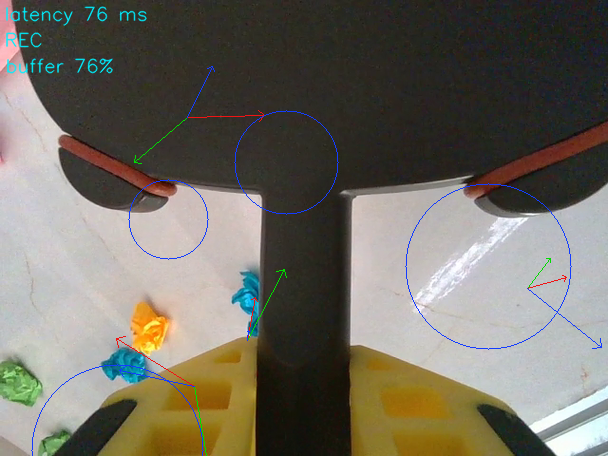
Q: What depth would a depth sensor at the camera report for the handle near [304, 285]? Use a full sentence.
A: The handle near [304, 285] lies at roughly 0.076 m from the camera.
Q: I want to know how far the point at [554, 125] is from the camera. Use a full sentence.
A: From the look of it, the point at [554, 125] is 0.066 m from the camera.
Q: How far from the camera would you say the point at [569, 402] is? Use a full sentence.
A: In this image, the depth of the point at [569, 402] is roughly 0.243 m.
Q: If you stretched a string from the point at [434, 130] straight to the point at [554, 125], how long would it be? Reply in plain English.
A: Straight-line distance, the point at [434, 130] to the point at [554, 125]: 0.021 m.
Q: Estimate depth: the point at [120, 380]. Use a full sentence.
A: The distance between the lens and the point at [120, 380] is 0.408 m.
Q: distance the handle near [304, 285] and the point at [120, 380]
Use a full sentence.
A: Measured in 3D, the distance from the handle near [304, 285] to the point at [120, 380] is 0.419 m.
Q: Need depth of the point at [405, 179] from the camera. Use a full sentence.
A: The distance from the camera to the point at [405, 179] is 0.071 m.
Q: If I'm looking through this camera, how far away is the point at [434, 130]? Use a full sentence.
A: The point at [434, 130] has a depth from the camera of 0.070 m.
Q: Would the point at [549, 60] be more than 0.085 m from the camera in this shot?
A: no
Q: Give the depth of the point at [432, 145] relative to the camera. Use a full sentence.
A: From where the picture was taken, the point at [432, 145] is about 0.070 m away.
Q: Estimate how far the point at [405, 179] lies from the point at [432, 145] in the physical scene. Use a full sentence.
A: Between the point at [432, 145] and the point at [405, 179], the distance is 0.008 m.
